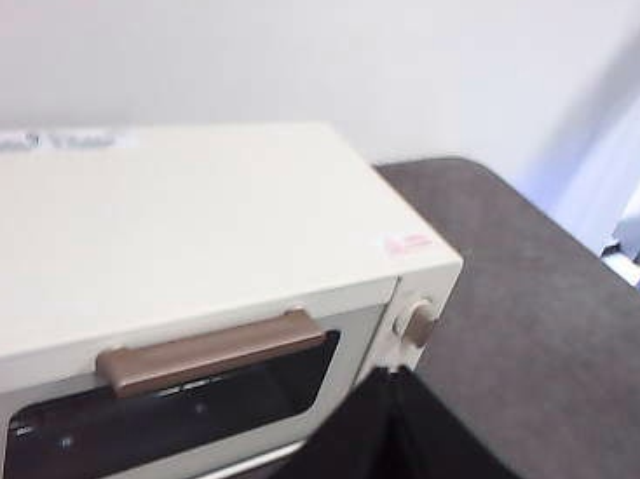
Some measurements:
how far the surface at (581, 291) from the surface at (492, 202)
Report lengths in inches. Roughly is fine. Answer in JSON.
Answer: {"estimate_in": 8}
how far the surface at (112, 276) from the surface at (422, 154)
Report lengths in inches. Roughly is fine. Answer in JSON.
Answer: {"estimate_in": 30}
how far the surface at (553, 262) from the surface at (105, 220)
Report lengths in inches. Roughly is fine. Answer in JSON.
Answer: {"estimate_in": 27}
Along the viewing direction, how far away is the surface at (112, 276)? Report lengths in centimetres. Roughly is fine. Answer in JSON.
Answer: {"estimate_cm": 47}
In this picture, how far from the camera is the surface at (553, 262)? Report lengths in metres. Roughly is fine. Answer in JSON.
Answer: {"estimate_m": 1.03}
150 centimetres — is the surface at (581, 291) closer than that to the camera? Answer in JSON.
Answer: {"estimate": true}
